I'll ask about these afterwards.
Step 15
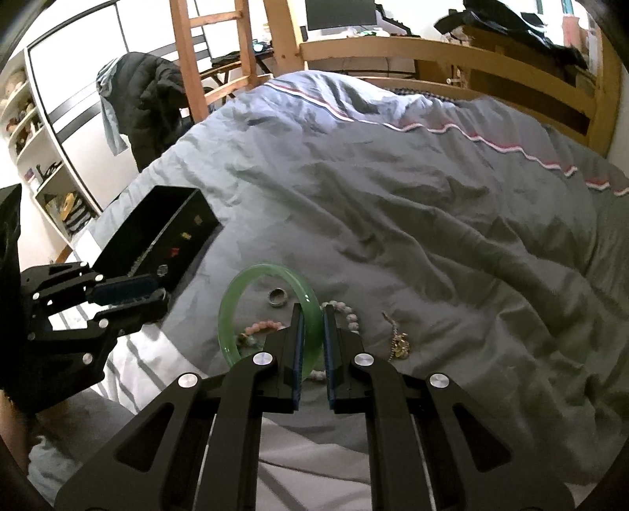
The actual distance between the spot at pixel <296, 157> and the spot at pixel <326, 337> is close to 35.4 cm.
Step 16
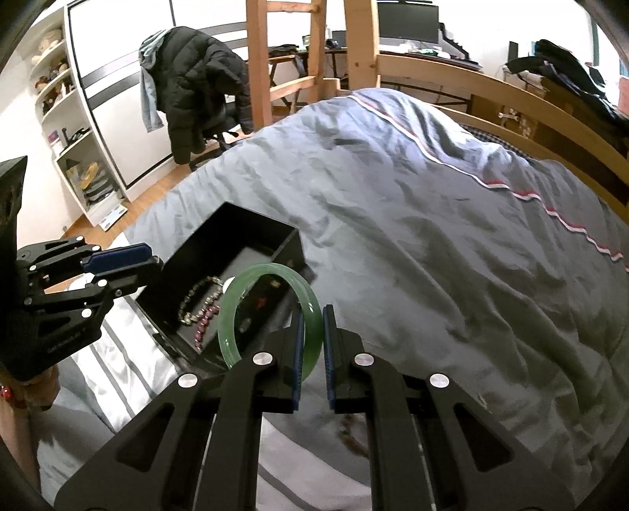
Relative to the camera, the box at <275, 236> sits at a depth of 29.2 cm.
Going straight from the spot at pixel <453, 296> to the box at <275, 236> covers 22.5 cm.
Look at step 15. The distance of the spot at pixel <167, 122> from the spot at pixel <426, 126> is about 137.6 cm.
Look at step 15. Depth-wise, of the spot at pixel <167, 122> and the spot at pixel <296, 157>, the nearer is the spot at pixel <296, 157>.
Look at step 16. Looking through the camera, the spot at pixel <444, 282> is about 25.7 cm away.
